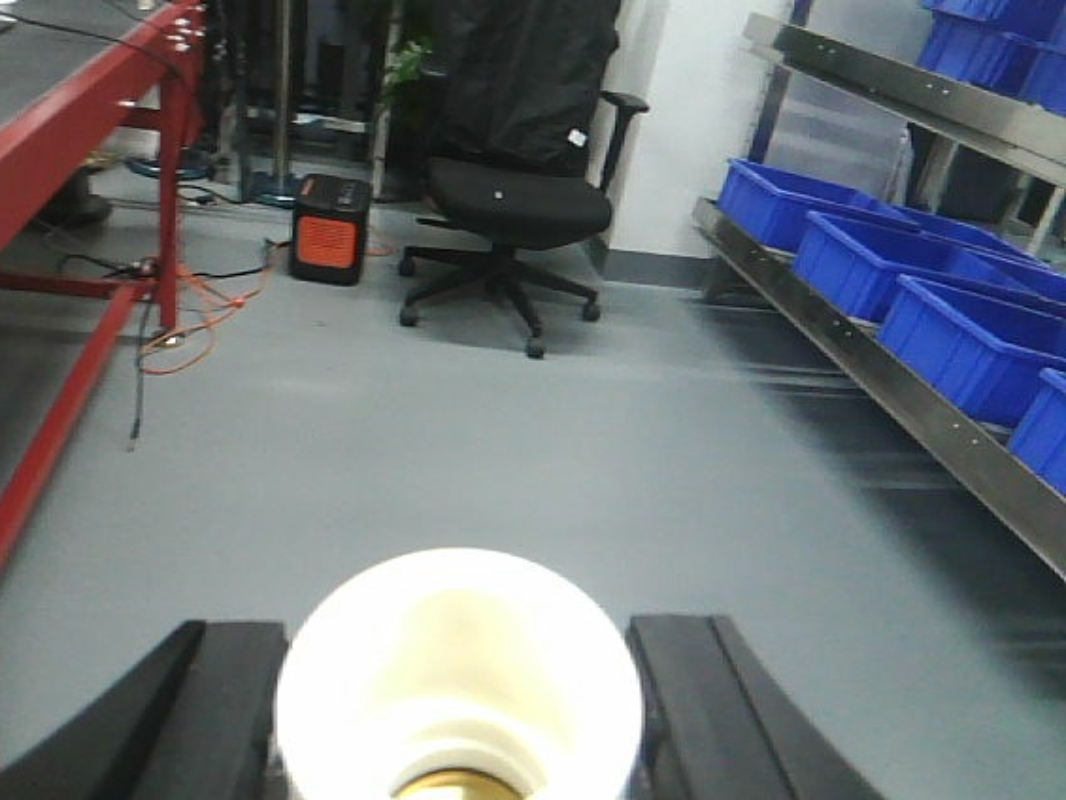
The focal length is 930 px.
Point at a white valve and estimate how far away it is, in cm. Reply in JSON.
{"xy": [457, 699], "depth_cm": 11.0}
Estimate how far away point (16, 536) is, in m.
1.666
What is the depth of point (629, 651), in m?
0.104
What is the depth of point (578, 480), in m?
2.099
